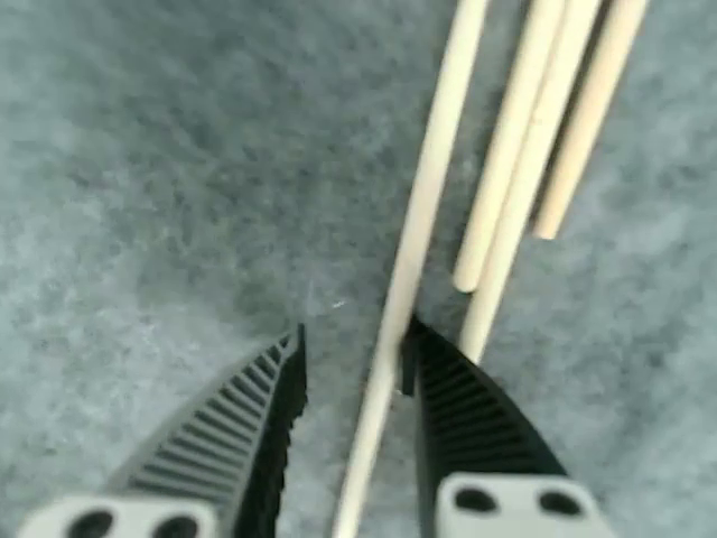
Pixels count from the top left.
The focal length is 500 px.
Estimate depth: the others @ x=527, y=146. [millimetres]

~101 millimetres

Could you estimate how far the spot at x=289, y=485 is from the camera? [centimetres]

~13.7 centimetres

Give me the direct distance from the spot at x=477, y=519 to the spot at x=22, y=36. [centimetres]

~11.8 centimetres

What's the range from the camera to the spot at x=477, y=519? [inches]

~2.7 inches

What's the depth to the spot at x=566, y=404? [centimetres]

~12.7 centimetres

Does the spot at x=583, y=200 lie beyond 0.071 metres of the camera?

yes

